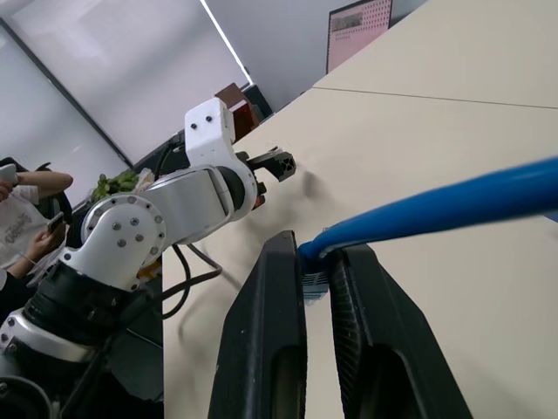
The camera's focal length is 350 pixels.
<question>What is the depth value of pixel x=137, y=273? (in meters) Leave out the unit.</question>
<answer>0.256</answer>
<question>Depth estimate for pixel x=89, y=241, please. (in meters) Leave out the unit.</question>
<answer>0.235</answer>
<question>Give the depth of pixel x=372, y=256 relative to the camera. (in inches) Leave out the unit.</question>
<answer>3.0</answer>
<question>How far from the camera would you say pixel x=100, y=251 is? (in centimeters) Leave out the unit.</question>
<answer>23.7</answer>
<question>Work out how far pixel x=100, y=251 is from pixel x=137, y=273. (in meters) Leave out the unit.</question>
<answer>0.032</answer>
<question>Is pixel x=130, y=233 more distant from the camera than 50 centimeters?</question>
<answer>No</answer>
